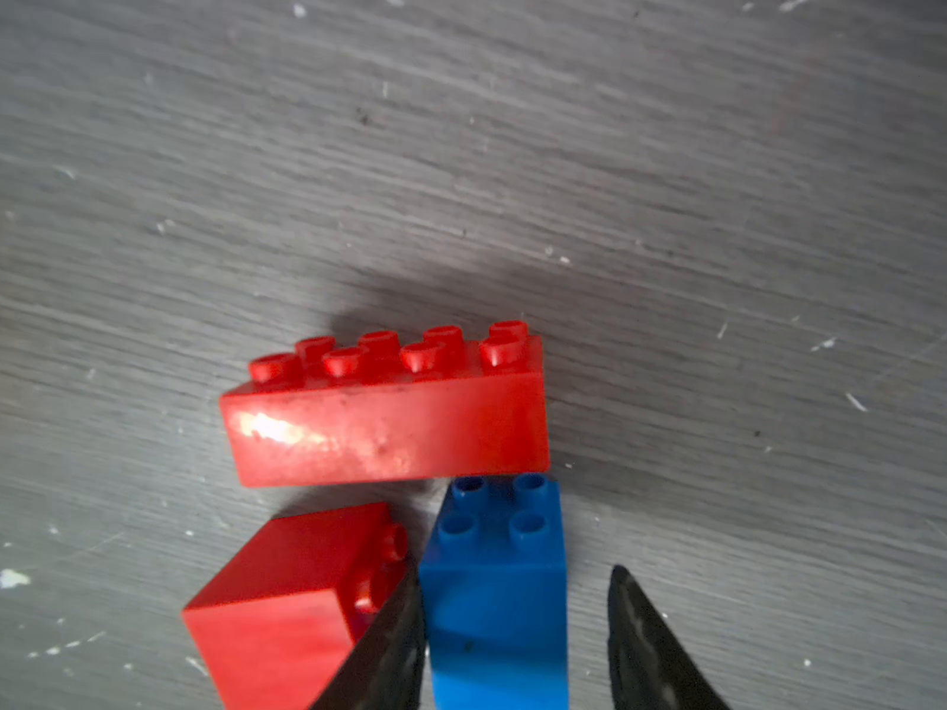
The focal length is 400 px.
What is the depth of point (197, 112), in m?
0.094
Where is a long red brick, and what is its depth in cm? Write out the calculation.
Position in the image: (389, 423)
Edge pixels: (223, 416), (544, 395)
Apparent size = √((544 - 223)² + (416 - 395)²) = 322 px
Real size ≈ 6.4 cm
Distance from the camera = focal length · real size / apparent size = 400 · 6.4 / 322 = 8.0 cm
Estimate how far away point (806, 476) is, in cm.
10.9
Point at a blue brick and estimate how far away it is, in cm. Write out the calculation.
Position in the image: (496, 615)
Edge pixels: (423, 593), (566, 591)
Apparent size = √((566 - 423)² + (593 - 591)²) = 143 px
Real size ≈ 2.8 cm
Distance from the camera = focal length · real size / apparent size = 400 · 2.8 / 143 = 7.8 cm
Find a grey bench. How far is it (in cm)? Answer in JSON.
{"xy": [776, 185], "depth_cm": 9.2}
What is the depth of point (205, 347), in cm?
10.8
